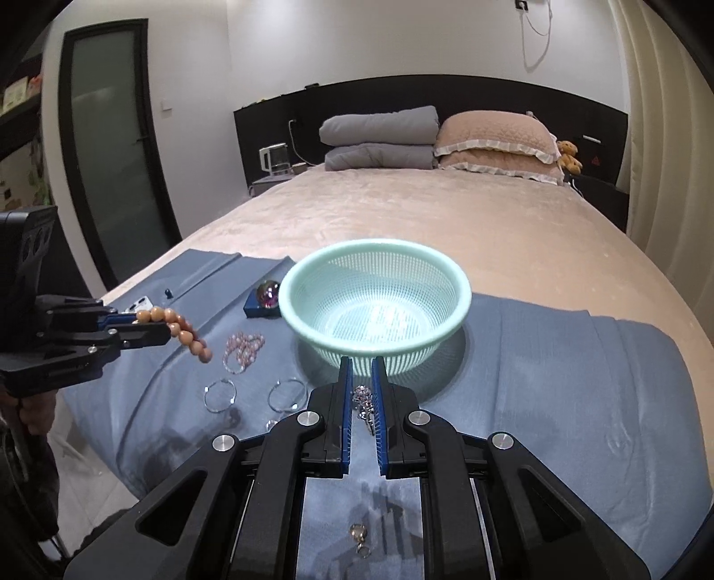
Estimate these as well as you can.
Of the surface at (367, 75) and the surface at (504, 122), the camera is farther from the surface at (367, 75).
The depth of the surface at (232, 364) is 12.2in.
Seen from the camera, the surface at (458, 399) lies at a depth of 9.6in.
